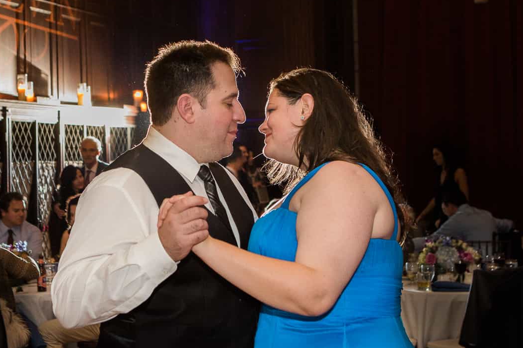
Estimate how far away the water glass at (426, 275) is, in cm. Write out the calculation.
Endpoints: (428, 263), (421, 290)
Actual size ≈ 16.0 cm
Size in pixels = √((428 − 421)² + (290 − 263)²) = 28 px
Focal length ≈ 890 px
Distance from the camera = focal length × actual size / size in pixels = 890 × 16.0 / 28 = 508.6 cm
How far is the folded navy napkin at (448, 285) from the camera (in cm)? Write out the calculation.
Endpoints: (430, 286), (470, 287)
Actual size ≈ 23.2 cm
Size in pixels = √((470 − 430)² + (287 − 286)²) = 40 px
Distance from the camera = focal length × actual size / size in pixels = 890 × 23.2 / 40 = 516.2 cm
